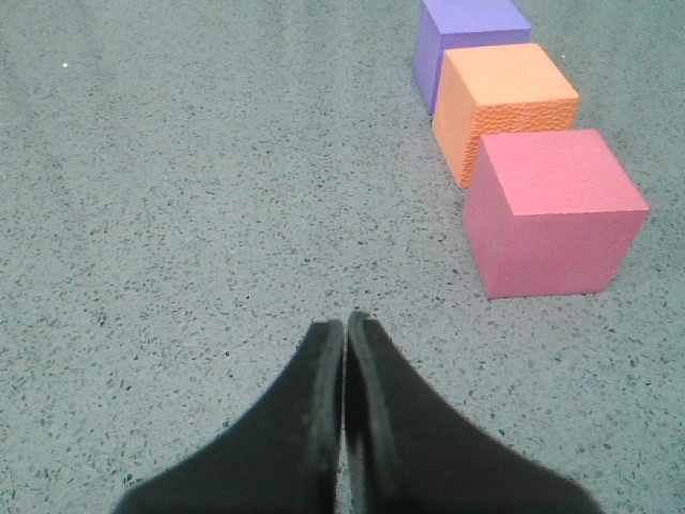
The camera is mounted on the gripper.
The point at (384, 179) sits 12.9 in from the camera.
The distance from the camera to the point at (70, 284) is 10.7 in.
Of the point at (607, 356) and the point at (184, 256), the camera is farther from the point at (184, 256).
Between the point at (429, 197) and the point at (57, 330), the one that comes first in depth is the point at (57, 330).
